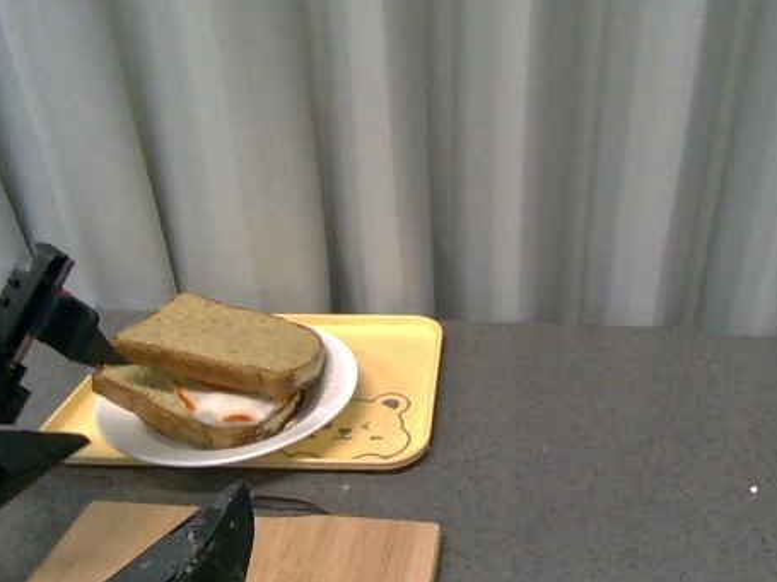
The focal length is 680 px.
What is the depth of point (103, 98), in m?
0.607
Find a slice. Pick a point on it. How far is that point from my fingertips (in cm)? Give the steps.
Where the fingertips would meet: pixel (515, 500), depth ≈ 10.0 cm
Slice: pixel (200, 338), depth ≈ 51.3 cm
Ahead = object depth - fingertip depth = 51.3 - 10.0 = 41.3 cm
Right of the fingertips ≈ -20.5 cm
Down from the fingertips ≈ -3.0 cm
Total distance = sqrt(ahead^2 + right^2 + down^2) = sqrt(41.3^2 + (-20.5)^2 + (-3.0)^2) = 46.2 cm
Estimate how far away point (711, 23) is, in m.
0.567
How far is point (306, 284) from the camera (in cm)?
71.4
